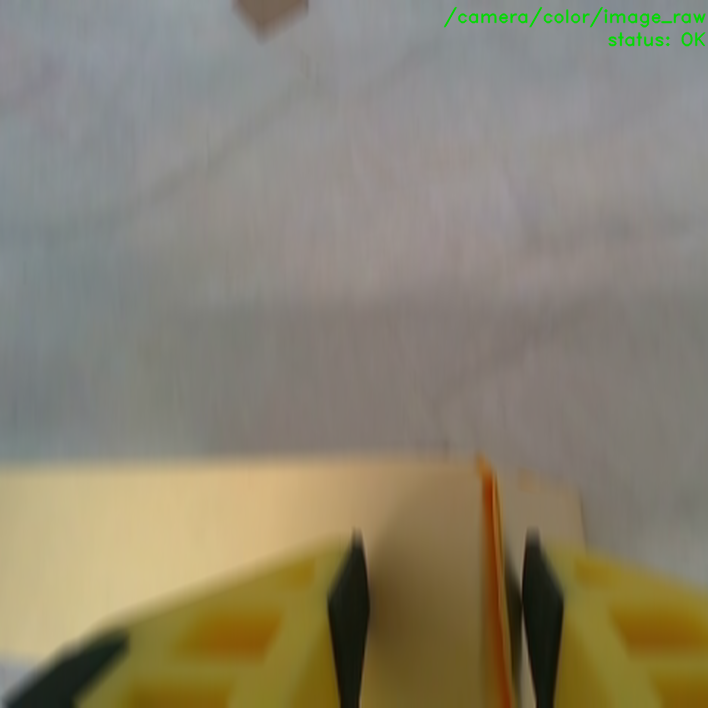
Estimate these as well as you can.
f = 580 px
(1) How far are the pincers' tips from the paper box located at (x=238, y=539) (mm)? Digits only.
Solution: 39
